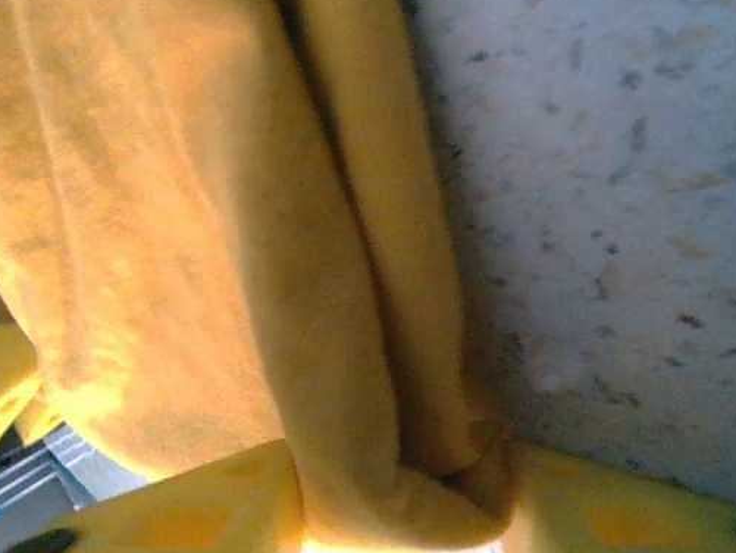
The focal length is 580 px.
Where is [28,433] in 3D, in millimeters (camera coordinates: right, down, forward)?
(-140, 65, 245)

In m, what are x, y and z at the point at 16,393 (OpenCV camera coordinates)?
(-0.126, 0.042, 0.212)

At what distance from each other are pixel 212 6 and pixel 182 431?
0.093m

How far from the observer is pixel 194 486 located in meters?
0.076

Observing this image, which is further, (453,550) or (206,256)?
(206,256)

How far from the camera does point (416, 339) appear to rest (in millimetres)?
71

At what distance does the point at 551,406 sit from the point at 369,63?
0.168 feet

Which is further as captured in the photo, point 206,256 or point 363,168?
point 206,256

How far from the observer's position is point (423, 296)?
70 mm

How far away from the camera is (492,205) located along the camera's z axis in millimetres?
71

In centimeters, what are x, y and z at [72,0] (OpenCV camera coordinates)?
(-5.3, -5.0, 10.3)

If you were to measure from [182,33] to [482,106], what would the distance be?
0.118 feet

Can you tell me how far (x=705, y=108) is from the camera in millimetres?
49

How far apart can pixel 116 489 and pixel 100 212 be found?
38.5 centimetres

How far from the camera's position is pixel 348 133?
0.065m

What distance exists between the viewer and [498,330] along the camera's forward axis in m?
0.080

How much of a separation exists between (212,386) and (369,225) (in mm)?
63

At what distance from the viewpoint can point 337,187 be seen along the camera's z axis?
68 mm

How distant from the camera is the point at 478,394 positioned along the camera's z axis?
85mm

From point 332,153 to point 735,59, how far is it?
0.041m

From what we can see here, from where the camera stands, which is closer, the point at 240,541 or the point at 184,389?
the point at 240,541
